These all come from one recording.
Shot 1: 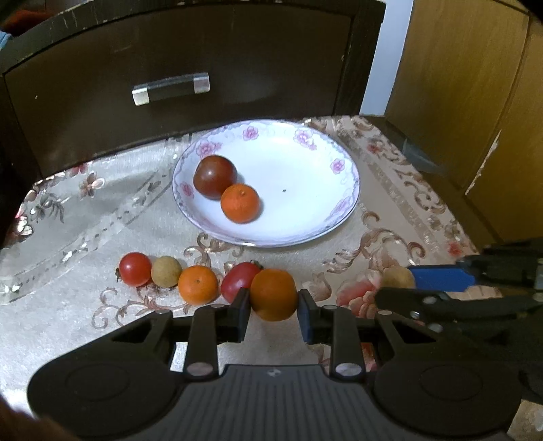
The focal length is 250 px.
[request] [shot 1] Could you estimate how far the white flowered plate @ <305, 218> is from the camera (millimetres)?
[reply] 230 mm.
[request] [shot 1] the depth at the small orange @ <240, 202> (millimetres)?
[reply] 207 mm.
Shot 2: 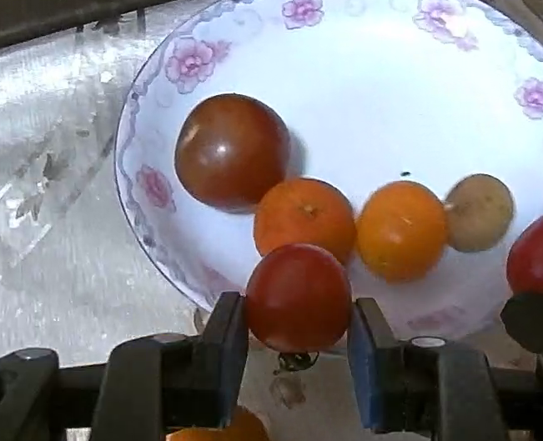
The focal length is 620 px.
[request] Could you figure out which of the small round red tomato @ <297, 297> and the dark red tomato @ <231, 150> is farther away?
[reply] The dark red tomato.
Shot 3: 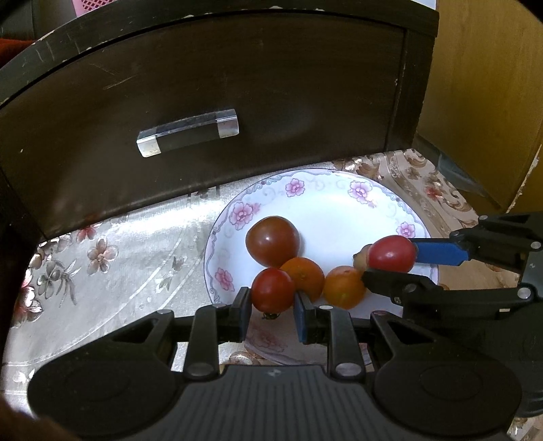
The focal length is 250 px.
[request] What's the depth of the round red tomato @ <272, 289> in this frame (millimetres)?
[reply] 137 mm.
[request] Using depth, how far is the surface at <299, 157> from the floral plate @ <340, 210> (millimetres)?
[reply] 76 mm.
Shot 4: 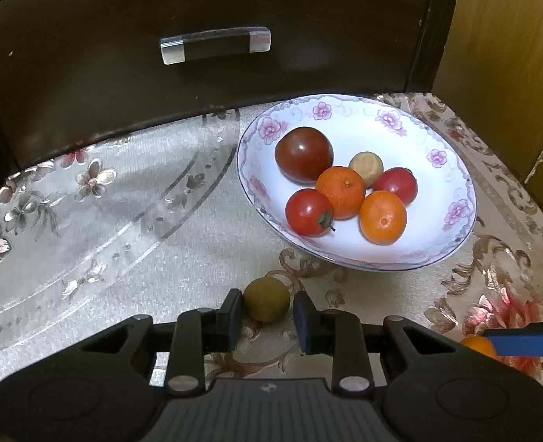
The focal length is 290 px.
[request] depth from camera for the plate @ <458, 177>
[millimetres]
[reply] 195 mm.
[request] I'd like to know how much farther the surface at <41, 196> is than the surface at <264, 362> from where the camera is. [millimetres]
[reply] 59 mm.
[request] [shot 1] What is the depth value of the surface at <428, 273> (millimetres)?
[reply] 152 mm.
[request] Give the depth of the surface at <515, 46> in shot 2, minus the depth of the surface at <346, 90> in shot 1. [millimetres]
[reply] -65 mm.
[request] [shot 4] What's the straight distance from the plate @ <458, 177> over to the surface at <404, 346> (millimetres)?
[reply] 178 mm.
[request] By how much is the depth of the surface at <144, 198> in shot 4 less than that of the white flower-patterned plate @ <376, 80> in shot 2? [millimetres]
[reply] 54 mm.
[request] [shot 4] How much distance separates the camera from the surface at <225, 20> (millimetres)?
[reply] 195 mm.
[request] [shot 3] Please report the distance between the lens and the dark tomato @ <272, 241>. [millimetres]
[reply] 176 mm.
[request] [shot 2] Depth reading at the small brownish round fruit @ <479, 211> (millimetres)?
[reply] 204 mm.
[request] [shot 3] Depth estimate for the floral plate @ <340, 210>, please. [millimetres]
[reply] 230 mm.
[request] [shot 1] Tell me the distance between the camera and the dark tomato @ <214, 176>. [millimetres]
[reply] 215 mm.
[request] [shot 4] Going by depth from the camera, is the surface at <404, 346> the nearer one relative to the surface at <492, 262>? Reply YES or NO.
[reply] YES.
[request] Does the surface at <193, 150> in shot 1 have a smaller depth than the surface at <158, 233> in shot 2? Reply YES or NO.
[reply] NO.
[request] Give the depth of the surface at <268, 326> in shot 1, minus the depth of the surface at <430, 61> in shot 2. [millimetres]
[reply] -84 mm.
